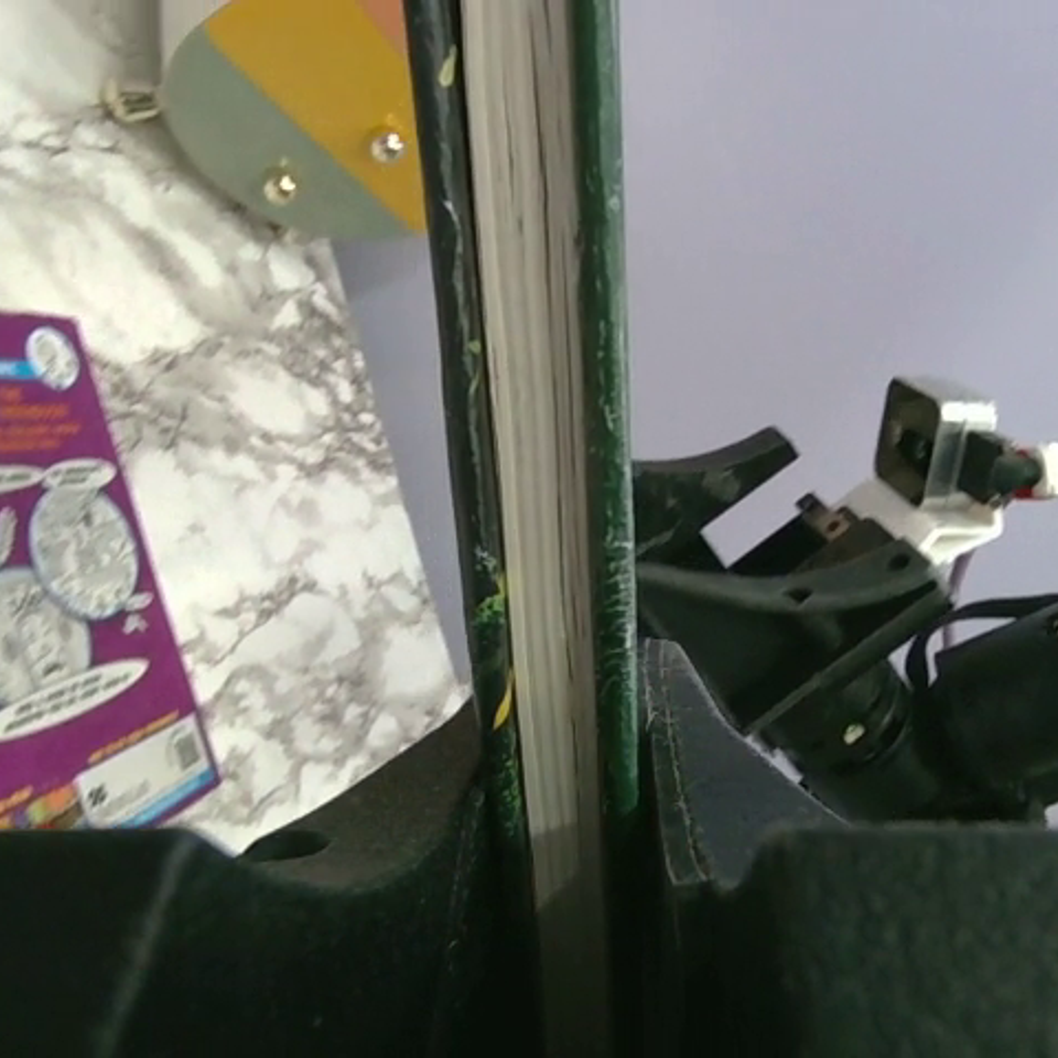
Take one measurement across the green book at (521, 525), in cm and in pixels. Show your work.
True size ≈ 1.5 cm
Endpoints: (459, 528), (631, 522)
Apparent size = sqrt((631 - 459)^2 + (528 - 522)^2) = 172 px
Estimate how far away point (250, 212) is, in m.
0.669
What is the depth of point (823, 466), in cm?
74.6
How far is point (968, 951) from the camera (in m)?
0.032
